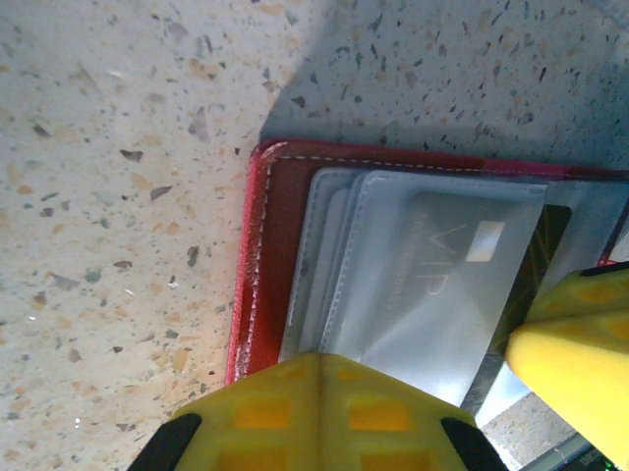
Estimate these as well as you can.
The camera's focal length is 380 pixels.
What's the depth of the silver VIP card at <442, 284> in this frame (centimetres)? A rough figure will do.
9 centimetres.
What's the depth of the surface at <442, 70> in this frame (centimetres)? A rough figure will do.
9 centimetres.
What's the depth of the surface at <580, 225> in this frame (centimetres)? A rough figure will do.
12 centimetres.
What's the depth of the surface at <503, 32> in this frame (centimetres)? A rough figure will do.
9 centimetres.
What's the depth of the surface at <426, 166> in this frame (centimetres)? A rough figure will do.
9 centimetres.
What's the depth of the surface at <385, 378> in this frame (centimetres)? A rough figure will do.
8 centimetres.
